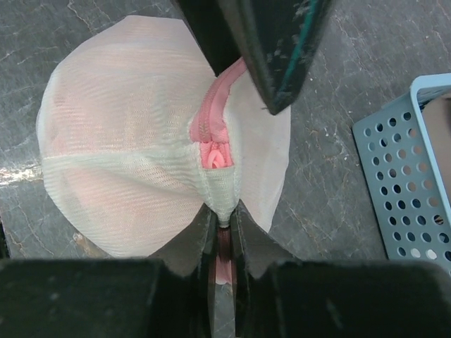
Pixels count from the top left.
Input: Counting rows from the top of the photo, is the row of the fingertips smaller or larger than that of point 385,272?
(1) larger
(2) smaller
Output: 2
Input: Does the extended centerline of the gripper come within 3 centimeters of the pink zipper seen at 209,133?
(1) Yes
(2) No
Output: 2
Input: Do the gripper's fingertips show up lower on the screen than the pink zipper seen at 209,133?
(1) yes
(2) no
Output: 1
